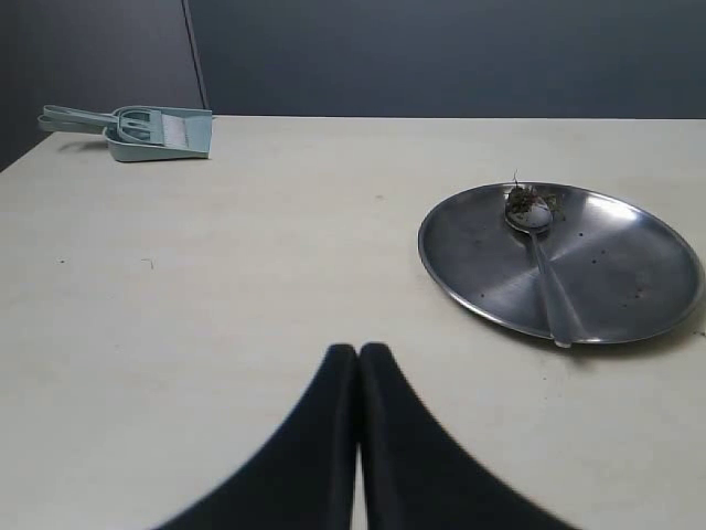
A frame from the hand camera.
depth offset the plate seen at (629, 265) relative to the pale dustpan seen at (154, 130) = -214 millimeters
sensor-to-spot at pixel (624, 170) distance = 552 millimeters
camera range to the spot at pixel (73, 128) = 604 millimeters
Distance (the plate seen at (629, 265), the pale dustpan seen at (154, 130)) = 504 millimeters
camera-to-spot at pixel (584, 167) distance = 561 millimeters
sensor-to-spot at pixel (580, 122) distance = 653 millimeters
